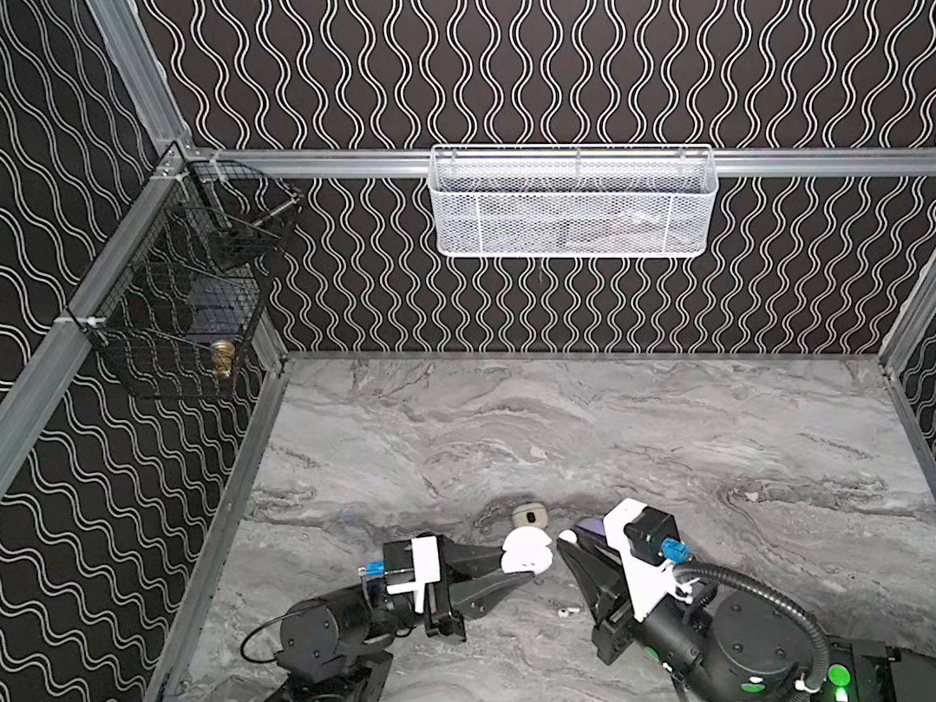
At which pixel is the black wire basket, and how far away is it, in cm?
(173, 309), 95.2 cm
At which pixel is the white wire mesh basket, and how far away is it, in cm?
(488, 202), 103.9 cm
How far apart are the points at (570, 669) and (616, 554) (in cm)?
44.9
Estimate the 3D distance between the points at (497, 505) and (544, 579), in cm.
40.0
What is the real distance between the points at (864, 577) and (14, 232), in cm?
112.9
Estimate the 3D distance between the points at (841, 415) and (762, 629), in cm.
83.7
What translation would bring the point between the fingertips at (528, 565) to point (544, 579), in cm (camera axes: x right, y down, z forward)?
1.5, 1.4, 0.2
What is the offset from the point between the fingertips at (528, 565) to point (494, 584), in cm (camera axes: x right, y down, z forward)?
-3.2, 1.4, -1.8
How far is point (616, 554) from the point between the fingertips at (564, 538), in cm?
10.5
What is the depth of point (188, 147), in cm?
91.9
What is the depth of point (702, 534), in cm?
100.0
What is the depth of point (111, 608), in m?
0.813
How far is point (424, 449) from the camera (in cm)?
110.0
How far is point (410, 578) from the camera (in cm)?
55.3
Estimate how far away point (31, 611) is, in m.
0.684
